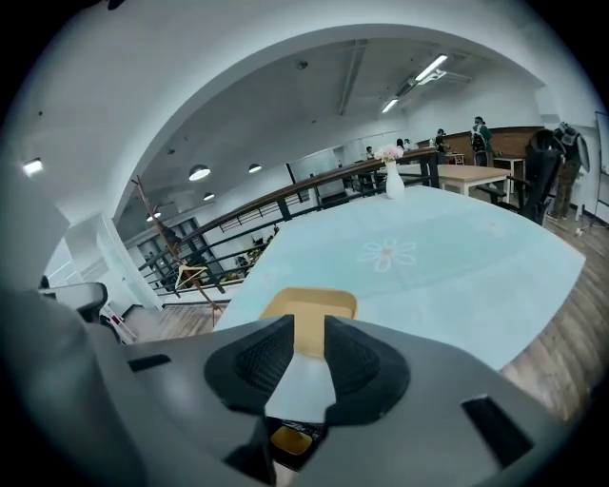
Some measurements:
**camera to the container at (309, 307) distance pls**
Approx. 27.0cm.

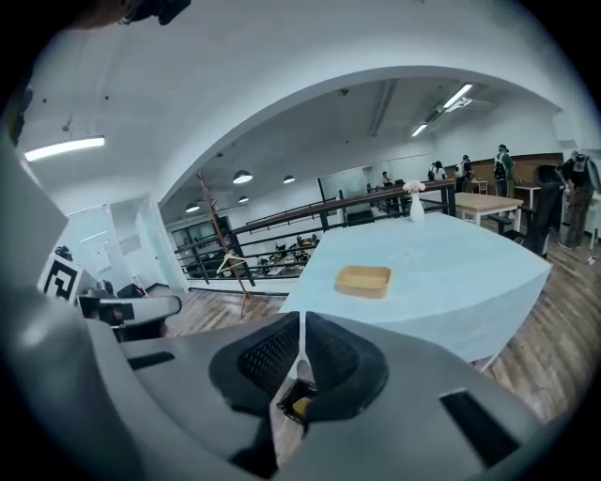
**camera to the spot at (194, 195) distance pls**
Approx. 496.3cm.

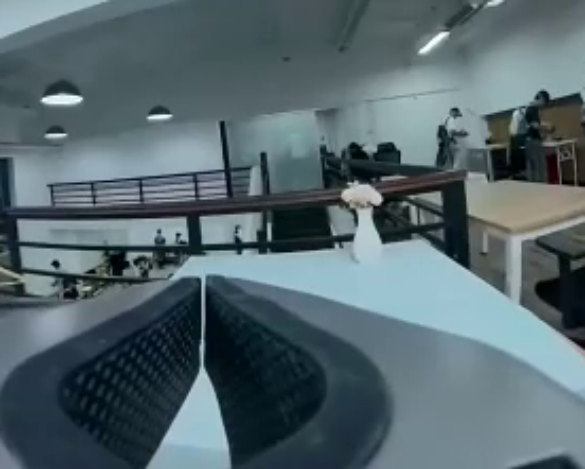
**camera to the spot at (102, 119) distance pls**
Approx. 608.8cm.

